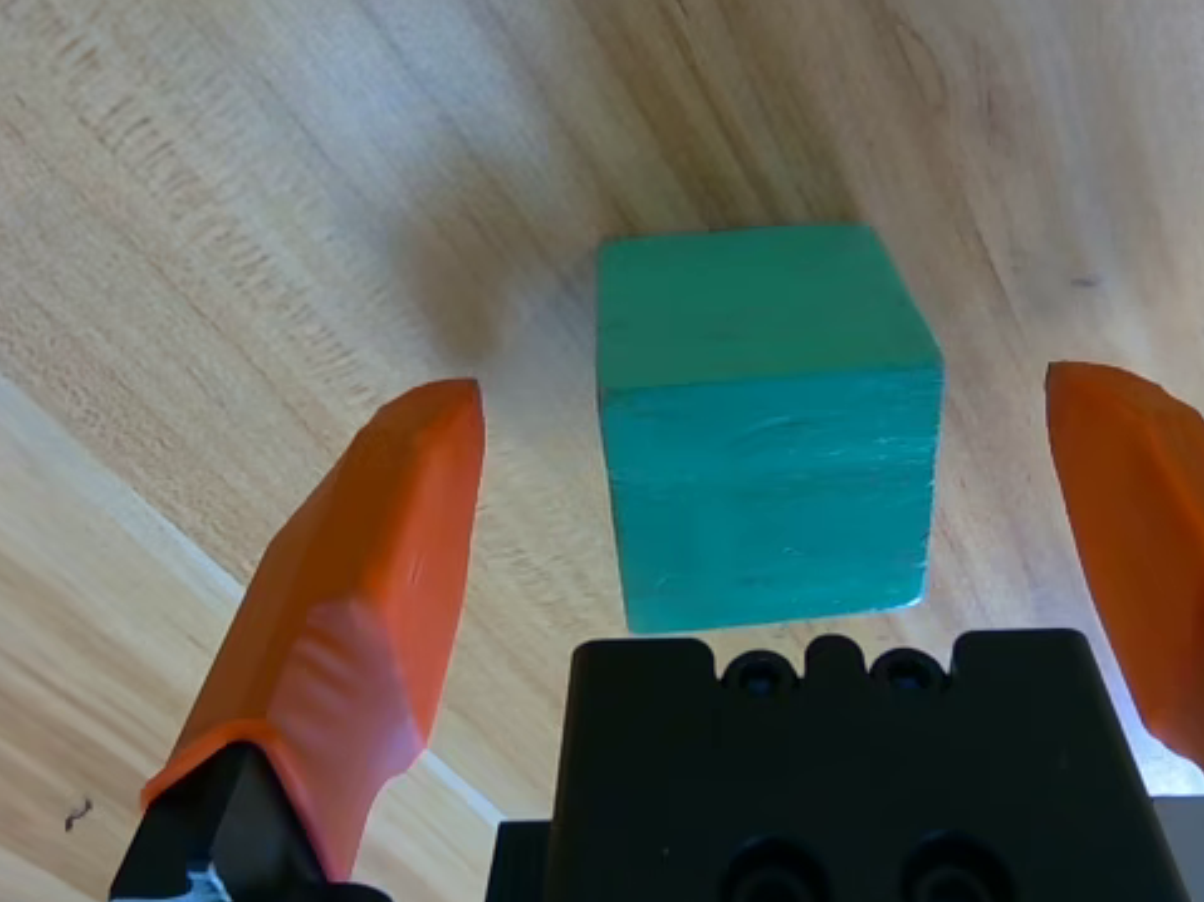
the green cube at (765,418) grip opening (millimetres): 40
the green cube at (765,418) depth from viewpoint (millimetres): 115
